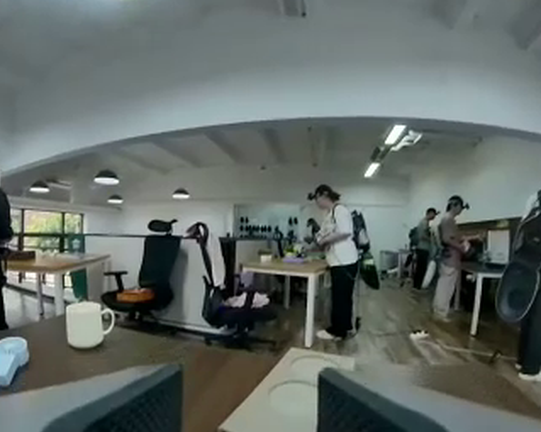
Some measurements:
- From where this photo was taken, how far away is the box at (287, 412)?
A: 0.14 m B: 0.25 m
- B
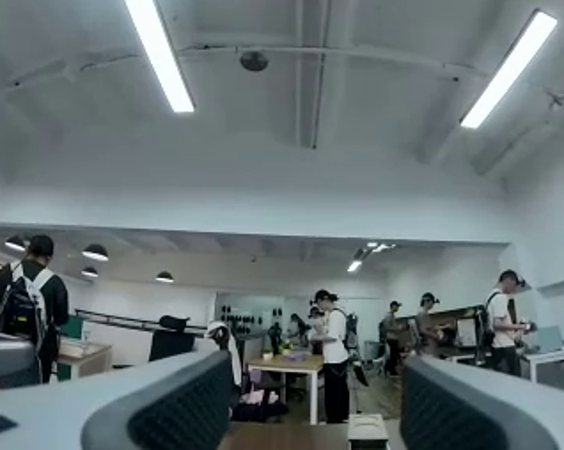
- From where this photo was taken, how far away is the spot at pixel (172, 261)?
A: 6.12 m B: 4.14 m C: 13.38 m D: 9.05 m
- A
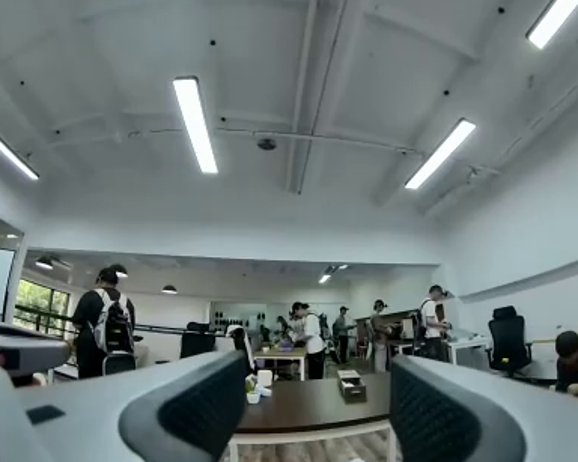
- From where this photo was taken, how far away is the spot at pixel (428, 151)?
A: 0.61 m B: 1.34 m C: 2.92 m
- C
